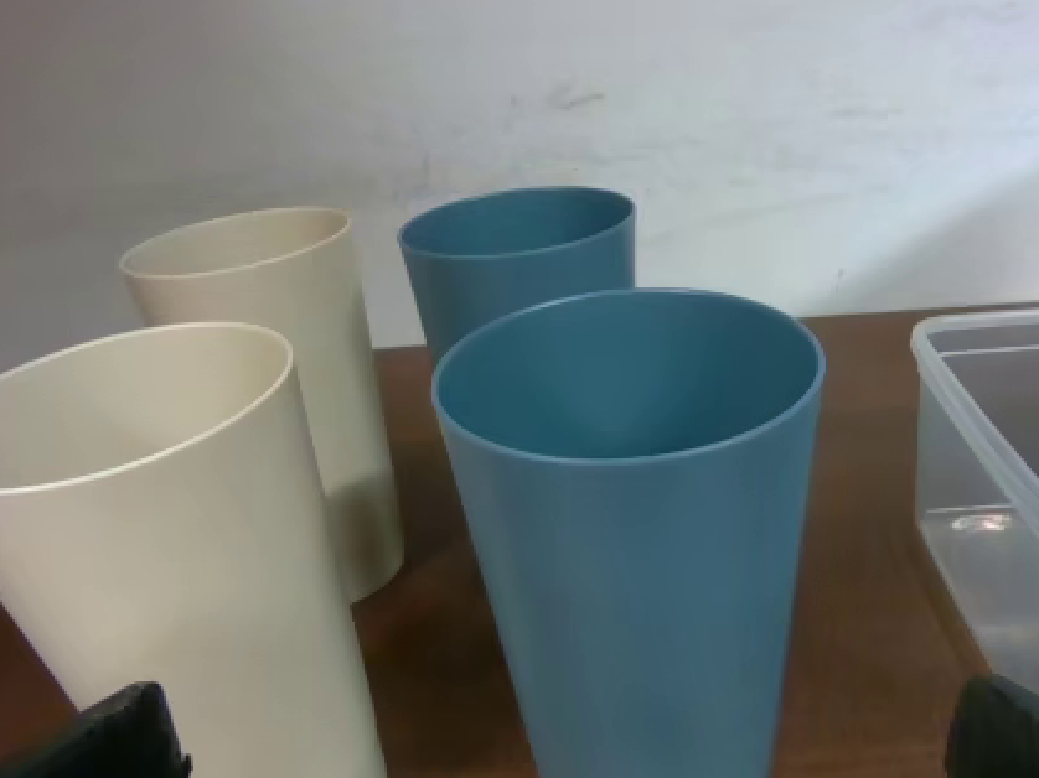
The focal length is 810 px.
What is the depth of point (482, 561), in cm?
19.3
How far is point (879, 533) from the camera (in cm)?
38.5
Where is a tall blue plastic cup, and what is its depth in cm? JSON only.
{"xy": [628, 397], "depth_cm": 24.0}
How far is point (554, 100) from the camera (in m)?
0.548
